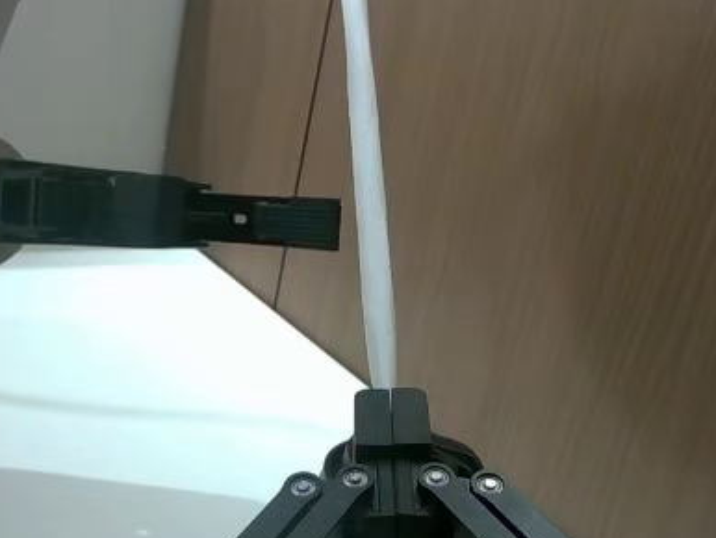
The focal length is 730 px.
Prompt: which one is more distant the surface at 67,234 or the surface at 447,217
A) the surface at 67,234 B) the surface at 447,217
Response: B)

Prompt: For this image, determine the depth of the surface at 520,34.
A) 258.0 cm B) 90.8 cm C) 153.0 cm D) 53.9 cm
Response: D)

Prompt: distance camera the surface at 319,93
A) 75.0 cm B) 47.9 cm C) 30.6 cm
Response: A)

